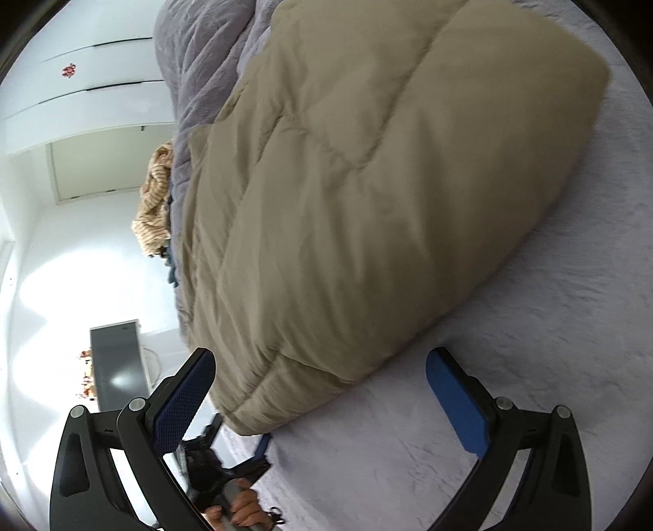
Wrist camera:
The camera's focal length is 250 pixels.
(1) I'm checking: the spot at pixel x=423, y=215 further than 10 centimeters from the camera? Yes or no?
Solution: No.
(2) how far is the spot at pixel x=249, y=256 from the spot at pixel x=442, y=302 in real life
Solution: 8.3 centimeters.
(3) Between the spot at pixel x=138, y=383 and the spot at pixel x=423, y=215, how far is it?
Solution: 175.2 centimeters.
